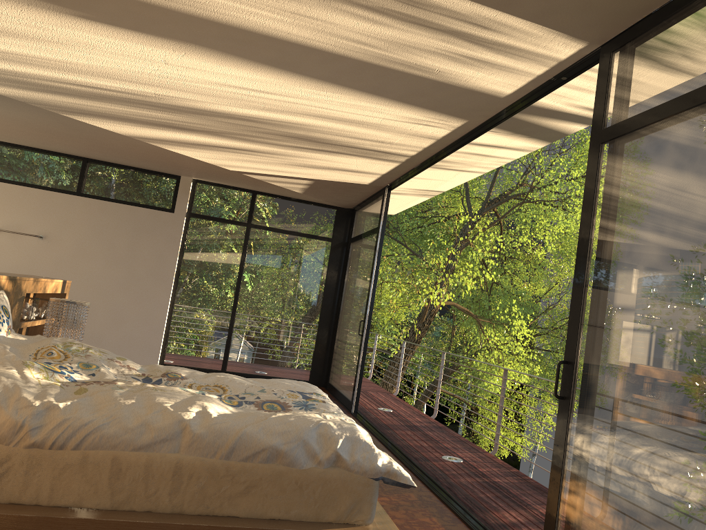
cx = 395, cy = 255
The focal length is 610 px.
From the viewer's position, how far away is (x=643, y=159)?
2.44 m

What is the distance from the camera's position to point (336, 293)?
332 inches

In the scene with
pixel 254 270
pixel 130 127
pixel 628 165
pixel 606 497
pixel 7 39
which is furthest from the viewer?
pixel 254 270

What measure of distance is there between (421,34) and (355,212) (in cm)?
557

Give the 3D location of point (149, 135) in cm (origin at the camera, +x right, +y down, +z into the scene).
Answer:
(-183, -89, 453)

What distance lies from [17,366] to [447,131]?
3.06 metres

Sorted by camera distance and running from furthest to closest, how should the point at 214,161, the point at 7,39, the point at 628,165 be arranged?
1. the point at 214,161
2. the point at 7,39
3. the point at 628,165

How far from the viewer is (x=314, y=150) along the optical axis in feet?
16.5

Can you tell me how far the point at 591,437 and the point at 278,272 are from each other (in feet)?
20.6

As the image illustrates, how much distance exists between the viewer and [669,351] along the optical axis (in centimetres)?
212

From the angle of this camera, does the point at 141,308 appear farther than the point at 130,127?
Yes

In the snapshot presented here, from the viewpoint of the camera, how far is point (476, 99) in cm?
369

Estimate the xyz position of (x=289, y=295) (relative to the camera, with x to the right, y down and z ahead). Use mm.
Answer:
(-1445, 531, 8272)

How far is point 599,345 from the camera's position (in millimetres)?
2506

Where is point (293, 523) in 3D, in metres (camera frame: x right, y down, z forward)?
(-0.38, 0.99, 2.26)

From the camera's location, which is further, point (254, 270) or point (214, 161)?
point (254, 270)

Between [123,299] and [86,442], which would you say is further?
[123,299]

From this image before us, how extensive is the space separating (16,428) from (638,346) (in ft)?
7.28

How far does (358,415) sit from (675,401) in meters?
4.71

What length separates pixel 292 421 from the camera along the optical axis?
2440 mm

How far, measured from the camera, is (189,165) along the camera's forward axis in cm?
619

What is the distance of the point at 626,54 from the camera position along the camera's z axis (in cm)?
268

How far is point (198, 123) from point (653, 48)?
2.96m
